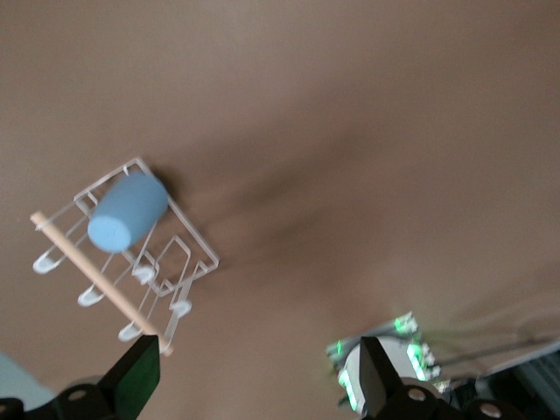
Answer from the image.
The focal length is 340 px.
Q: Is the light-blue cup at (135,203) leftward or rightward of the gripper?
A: Left!
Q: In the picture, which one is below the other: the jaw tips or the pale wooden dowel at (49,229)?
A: The jaw tips appear below the pale wooden dowel at (49,229) in the picture.
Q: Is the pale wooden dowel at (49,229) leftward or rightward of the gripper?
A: Left!
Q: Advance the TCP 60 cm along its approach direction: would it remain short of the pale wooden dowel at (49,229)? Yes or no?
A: no
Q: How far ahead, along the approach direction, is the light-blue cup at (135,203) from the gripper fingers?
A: Something like 29 cm.
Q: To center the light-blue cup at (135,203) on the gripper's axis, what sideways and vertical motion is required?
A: You'd move 19 cm to the left and 5 cm up.
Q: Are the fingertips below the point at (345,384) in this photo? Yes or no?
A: No.
